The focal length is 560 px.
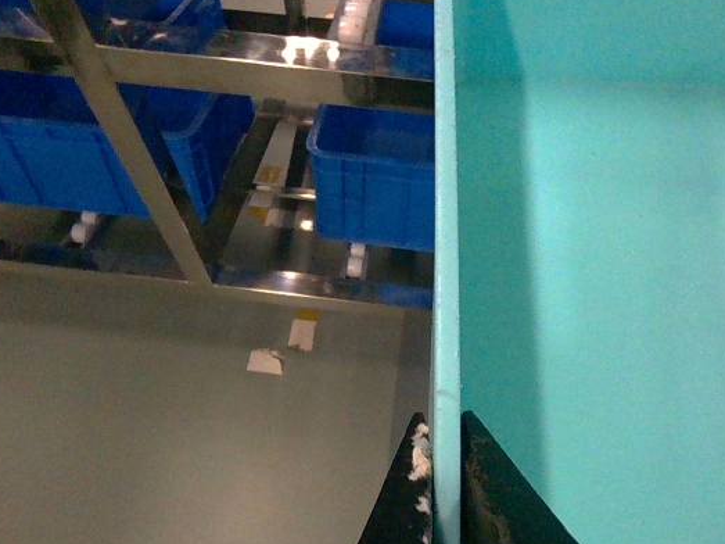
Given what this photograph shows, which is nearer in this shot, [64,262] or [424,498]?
[424,498]

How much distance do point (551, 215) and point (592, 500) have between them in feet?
0.335

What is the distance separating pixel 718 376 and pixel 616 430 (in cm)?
4.2

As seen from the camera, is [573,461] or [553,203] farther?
[553,203]

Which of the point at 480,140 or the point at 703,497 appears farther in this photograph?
the point at 480,140

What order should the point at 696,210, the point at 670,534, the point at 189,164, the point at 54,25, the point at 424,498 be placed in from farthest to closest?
1. the point at 189,164
2. the point at 54,25
3. the point at 696,210
4. the point at 670,534
5. the point at 424,498

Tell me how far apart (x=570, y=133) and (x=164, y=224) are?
602 mm

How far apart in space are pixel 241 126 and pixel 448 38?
3.042 ft

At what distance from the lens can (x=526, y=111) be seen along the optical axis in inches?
8.94

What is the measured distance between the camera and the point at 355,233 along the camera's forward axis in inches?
32.43

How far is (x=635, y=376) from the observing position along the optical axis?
0.594 ft

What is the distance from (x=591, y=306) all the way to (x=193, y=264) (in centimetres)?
67.7

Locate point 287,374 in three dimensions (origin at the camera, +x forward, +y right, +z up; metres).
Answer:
(0.977, -0.131, -0.179)

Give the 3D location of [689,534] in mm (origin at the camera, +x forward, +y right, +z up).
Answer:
(157, 98, -79)

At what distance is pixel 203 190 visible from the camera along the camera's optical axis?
2.809ft

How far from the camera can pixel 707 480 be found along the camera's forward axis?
165 millimetres

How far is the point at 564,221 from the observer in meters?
0.208

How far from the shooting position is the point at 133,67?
0.533 m

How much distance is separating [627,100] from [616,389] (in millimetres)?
119

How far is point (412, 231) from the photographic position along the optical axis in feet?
2.618

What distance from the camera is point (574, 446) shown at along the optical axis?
171 millimetres

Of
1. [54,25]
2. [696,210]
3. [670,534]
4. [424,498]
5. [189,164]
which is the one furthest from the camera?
[189,164]

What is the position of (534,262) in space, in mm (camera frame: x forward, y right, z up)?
(201, 62, 3)
